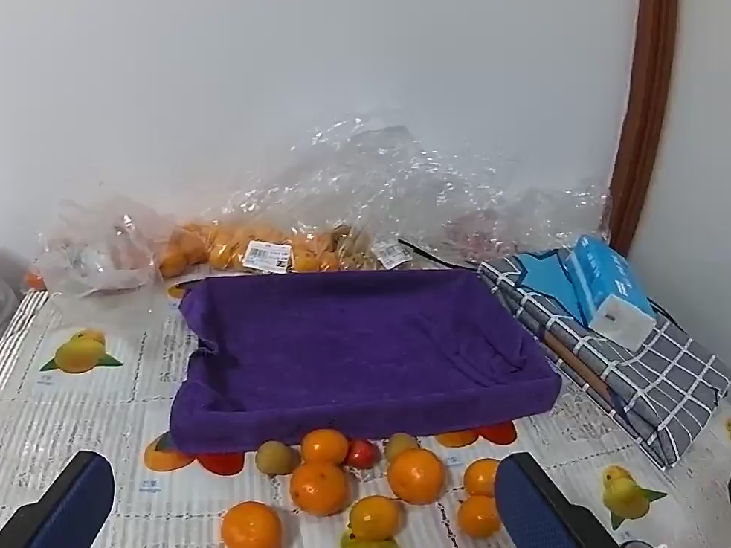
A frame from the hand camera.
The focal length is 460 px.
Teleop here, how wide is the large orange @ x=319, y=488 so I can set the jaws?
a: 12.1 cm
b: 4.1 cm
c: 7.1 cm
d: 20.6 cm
b: 4.1 cm
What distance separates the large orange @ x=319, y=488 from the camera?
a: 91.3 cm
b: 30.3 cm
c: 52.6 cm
b: 30.3 cm
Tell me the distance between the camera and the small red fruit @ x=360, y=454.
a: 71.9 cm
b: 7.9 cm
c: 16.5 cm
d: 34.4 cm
d: 34.4 cm
